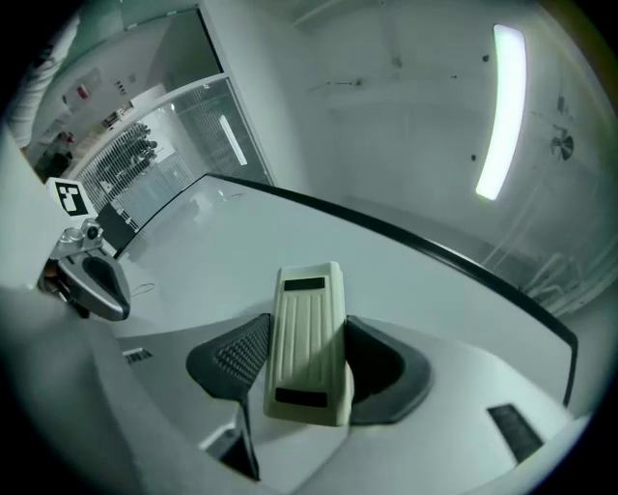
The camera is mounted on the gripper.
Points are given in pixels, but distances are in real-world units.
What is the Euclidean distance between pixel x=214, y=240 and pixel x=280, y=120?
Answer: 177.0 centimeters.
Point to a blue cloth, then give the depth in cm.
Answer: I can't see the blue cloth here.
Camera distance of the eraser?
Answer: 6.8 centimeters.
